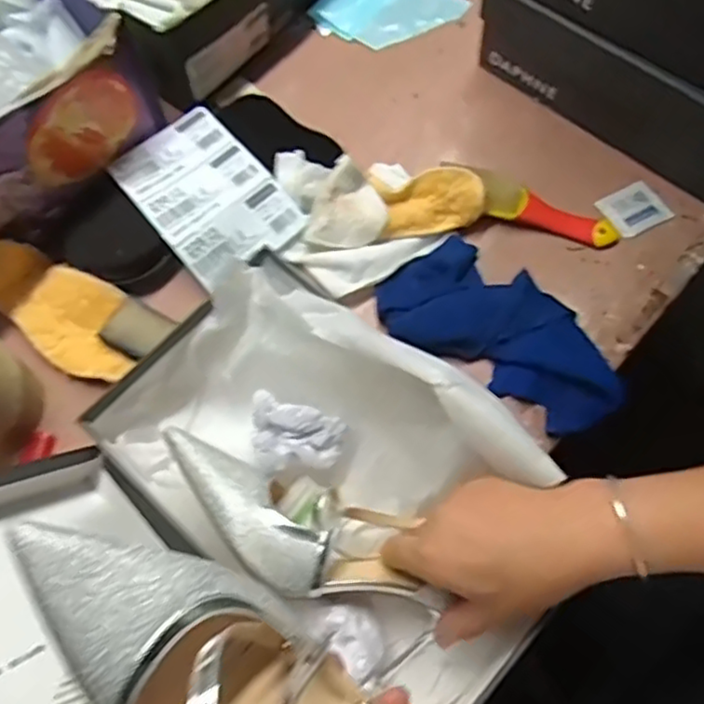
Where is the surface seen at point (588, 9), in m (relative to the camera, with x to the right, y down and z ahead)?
(0.181, -0.263, 0.533)

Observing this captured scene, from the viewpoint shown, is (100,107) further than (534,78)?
No

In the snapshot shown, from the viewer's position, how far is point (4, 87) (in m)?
0.535

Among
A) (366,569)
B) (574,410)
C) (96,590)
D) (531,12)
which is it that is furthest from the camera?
(531,12)

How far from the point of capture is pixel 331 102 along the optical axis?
0.660 meters

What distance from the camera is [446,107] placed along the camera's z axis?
649 millimetres

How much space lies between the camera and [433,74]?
0.657 meters

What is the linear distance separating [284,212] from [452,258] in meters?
0.144

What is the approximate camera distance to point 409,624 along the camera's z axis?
456mm

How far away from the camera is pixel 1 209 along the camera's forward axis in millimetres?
538

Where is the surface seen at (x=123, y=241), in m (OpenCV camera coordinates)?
(-0.183, -0.088, 0.555)

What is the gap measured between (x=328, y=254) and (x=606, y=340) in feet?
0.763

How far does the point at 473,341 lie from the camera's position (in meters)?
0.533

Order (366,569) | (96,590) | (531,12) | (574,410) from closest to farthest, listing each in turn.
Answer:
1. (96,590)
2. (366,569)
3. (574,410)
4. (531,12)

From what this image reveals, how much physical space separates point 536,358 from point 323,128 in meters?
0.308

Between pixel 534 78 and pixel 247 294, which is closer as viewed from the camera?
pixel 247 294

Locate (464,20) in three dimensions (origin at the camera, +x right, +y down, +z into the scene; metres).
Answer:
(0.108, -0.320, 0.669)

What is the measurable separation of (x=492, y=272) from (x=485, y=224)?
43mm

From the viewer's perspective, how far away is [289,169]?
57.6 centimetres

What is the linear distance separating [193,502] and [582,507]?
0.772 ft

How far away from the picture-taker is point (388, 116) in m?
0.658

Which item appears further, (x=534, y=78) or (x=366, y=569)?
(x=534, y=78)

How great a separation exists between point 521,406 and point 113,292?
1.112ft
